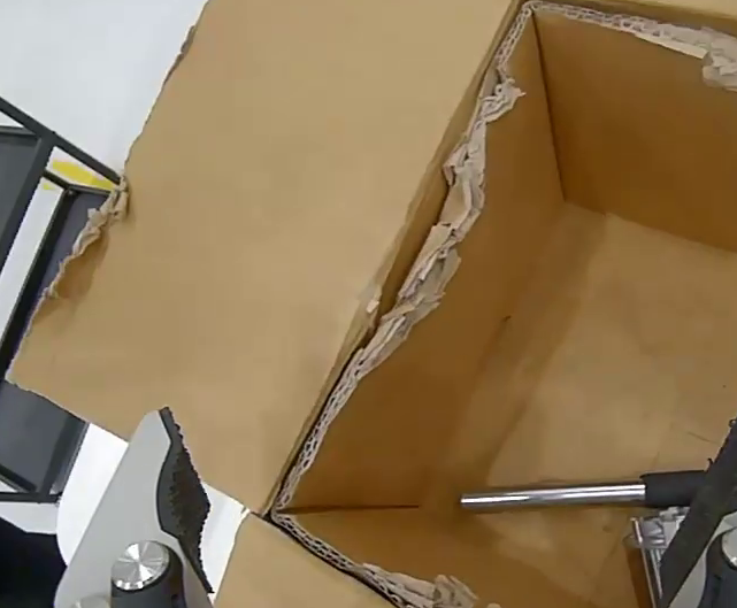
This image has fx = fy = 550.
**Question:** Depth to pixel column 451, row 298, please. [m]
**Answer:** 0.263 m

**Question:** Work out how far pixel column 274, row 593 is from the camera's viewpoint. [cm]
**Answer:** 19.5 cm

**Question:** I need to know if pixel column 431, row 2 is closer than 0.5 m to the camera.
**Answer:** yep

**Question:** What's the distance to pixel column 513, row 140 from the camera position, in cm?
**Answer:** 25.7 cm

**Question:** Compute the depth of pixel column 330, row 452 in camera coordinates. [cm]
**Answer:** 22.1 cm

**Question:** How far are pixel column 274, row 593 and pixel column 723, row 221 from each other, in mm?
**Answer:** 282 mm

